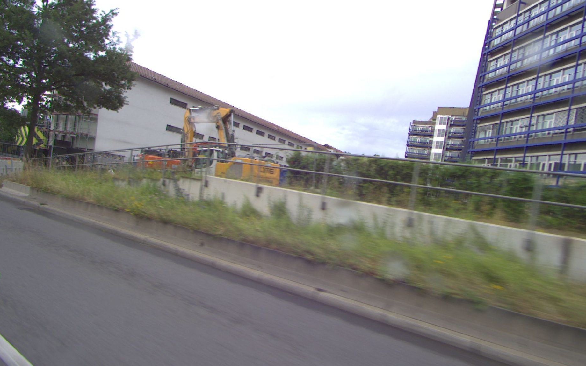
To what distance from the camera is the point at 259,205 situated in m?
8.52

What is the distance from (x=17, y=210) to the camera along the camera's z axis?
9.01 metres

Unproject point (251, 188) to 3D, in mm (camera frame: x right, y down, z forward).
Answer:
(-1134, 144, 8699)

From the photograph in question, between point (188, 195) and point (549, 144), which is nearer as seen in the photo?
point (188, 195)

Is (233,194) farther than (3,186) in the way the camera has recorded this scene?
No

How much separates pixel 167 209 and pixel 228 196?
176 cm

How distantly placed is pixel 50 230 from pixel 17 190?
746cm

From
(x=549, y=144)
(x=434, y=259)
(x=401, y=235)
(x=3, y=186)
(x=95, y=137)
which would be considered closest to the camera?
(x=434, y=259)

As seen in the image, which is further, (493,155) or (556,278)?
(493,155)

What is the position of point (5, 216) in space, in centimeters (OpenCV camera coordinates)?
(-731, 83, 802)

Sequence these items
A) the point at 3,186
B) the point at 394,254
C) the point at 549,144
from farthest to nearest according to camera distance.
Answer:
the point at 549,144 > the point at 3,186 > the point at 394,254

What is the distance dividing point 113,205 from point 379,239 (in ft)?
23.6

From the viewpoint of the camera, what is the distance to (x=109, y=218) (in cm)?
862

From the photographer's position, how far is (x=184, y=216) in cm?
748

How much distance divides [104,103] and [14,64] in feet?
12.8

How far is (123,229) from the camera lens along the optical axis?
764 cm

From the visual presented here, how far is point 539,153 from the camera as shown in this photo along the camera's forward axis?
29746 mm

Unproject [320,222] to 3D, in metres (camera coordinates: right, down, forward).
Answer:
(0.64, 0.87, 7.15)

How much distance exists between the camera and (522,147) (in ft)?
105

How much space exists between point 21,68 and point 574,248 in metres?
21.2

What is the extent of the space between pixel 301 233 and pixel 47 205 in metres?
8.74

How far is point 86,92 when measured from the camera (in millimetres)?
15603

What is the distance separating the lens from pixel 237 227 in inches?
269
